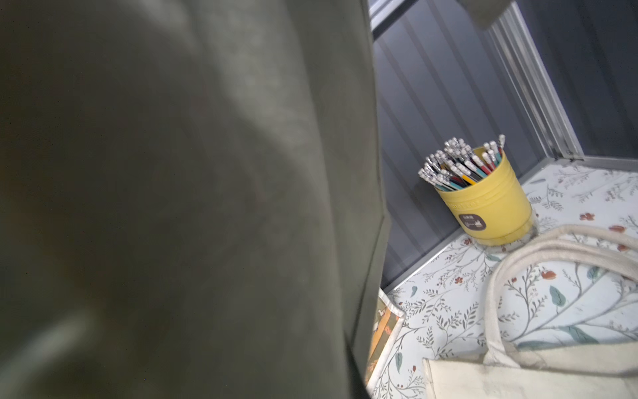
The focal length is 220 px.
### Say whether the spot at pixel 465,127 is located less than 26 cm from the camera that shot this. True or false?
False.

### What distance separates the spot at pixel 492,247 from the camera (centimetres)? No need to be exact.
~40 cm.

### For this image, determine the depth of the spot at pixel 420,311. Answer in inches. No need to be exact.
~17 in.

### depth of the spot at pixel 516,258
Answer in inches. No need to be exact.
~14 in.

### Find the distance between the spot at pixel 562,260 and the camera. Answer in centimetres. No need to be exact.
~34 cm.

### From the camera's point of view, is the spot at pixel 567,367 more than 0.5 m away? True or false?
False.

